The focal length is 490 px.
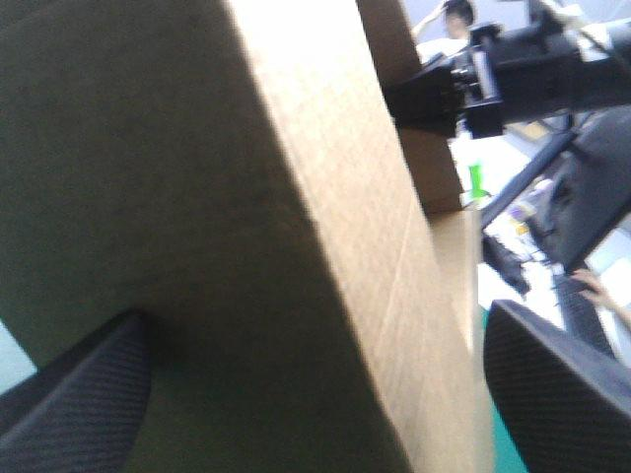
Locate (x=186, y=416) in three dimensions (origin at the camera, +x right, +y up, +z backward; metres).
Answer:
(-0.032, -0.053, -0.127)

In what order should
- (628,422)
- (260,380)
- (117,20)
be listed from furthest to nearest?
1. (260,380)
2. (117,20)
3. (628,422)

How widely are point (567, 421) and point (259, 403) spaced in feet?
0.219

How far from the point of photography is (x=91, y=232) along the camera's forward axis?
0.112 meters

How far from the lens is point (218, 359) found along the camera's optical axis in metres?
0.117

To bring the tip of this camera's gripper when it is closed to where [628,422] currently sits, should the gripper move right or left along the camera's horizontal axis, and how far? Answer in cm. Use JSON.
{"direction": "right", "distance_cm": 4.3}

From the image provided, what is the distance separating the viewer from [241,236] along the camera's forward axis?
10.3 centimetres

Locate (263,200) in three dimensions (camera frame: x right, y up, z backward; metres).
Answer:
(-0.010, 0.002, -0.099)

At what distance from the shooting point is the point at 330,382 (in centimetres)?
11.1

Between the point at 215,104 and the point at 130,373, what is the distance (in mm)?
61

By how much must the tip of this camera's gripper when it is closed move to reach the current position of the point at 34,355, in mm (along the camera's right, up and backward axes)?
(-76, -7, -12)

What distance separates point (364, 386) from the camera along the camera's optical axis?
0.359 ft

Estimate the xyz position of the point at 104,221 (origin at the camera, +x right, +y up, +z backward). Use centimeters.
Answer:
(-4.7, -0.2, -11.0)

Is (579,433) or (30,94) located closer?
(579,433)

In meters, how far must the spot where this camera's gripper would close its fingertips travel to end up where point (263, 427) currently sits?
0.026

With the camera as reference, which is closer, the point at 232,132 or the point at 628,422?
the point at 628,422

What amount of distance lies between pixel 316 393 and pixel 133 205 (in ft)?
0.195

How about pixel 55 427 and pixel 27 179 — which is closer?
pixel 55 427

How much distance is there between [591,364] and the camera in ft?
0.279

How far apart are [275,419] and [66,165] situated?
0.076 m

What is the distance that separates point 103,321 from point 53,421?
45 mm

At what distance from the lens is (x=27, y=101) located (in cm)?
10.4

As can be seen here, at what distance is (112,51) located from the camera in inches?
3.73

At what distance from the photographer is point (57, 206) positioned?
0.112 meters

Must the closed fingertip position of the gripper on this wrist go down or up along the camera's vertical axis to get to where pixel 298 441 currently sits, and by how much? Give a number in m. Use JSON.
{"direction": "down", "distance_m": 0.025}

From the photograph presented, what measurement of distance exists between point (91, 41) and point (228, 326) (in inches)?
2.61

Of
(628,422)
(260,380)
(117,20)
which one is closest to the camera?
(628,422)
